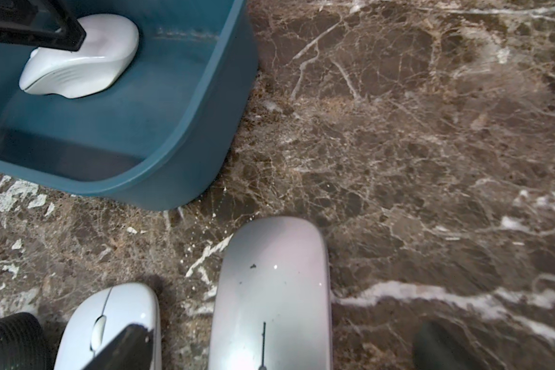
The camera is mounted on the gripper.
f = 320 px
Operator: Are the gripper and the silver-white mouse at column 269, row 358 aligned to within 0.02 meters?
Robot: No
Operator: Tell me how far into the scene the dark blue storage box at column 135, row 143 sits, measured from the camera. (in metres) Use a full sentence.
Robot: The scene depth at the dark blue storage box is 0.240 meters.
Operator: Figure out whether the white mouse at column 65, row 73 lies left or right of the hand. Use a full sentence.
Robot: The white mouse at column 65, row 73 lies to the gripper's left.
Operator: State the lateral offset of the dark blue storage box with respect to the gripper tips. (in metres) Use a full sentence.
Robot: The sideways correction needed to align the end effector with the dark blue storage box is 0.107 meters left.
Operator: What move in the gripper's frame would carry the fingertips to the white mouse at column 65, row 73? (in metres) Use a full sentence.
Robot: The gripper should go 0.173 meters left, 0.030 meters up and 0.197 meters forward.
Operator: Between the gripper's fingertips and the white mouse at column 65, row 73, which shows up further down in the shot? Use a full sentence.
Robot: The gripper's fingertips are further down in the shot.
